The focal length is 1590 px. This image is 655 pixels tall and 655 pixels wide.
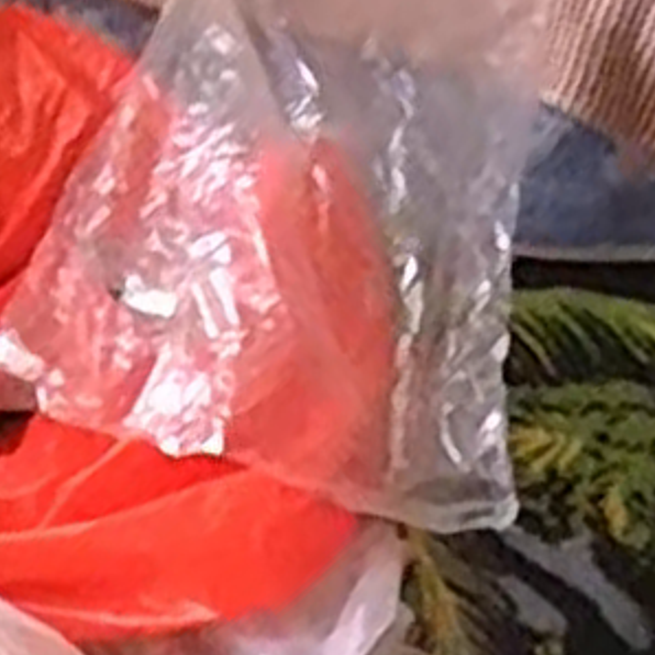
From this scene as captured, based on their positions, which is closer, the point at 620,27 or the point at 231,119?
the point at 231,119

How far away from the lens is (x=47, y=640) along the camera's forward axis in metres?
0.565

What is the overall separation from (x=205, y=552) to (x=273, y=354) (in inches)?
3.15

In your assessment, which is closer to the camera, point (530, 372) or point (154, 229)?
point (154, 229)

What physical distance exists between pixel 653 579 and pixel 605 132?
0.207 metres

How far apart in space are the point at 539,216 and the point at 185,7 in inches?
7.80

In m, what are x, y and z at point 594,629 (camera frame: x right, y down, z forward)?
(0.111, 0.126, 0.662)

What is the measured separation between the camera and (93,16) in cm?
81.6

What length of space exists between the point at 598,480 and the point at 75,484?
0.784ft

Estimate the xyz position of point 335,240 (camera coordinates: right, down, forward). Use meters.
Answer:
(0.003, -0.034, 0.639)

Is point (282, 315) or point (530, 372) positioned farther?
point (530, 372)

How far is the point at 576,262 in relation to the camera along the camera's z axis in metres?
0.779

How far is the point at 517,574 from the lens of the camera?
680mm

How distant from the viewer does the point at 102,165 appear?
0.662 m

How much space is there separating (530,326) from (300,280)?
0.176 metres

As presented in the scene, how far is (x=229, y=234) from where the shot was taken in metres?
0.616

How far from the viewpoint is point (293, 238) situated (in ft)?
2.042

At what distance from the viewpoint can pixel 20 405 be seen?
0.643 metres

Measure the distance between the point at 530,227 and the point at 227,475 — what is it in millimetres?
246

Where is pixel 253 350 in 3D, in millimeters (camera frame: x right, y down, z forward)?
(-27, 9, 589)

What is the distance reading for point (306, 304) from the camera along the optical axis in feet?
2.006
